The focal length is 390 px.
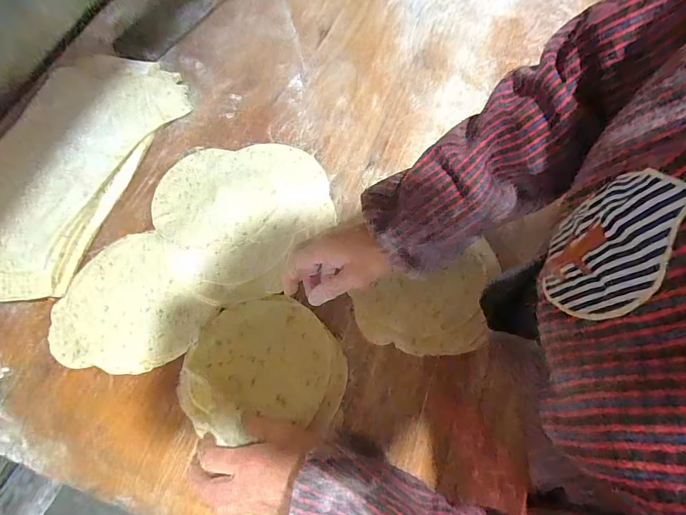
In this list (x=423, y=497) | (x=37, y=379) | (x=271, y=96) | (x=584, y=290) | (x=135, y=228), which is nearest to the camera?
(x=584, y=290)

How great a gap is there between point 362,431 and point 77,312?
0.345 metres

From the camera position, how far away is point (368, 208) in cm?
36.1

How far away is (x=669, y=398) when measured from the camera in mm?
172

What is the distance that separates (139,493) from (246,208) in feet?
1.063

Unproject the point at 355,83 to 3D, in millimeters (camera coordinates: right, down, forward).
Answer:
(19, -271, 611)

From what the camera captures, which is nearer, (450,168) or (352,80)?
(450,168)

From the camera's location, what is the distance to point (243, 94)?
610 millimetres

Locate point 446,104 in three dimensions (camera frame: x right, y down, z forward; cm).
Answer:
(15.3, -22.5, 57.8)

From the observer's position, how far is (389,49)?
0.647m

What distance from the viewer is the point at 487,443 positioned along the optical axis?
0.395 metres

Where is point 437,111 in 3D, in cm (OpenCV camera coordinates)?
(13.9, -21.3, 57.4)

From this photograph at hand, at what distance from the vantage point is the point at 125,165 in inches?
20.23

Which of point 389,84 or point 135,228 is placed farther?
point 389,84

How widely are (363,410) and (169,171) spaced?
15.81 inches

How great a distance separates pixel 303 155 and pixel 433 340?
30.6 cm

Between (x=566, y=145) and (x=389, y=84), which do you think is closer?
(x=566, y=145)

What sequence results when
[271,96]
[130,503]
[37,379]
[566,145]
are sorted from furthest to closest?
[271,96] > [37,379] > [130,503] > [566,145]

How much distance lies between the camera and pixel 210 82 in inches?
24.19

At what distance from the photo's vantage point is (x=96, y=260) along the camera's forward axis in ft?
1.526

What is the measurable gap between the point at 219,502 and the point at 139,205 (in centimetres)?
37.6

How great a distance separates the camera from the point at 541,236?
478 millimetres

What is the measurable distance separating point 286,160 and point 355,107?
0.142 metres
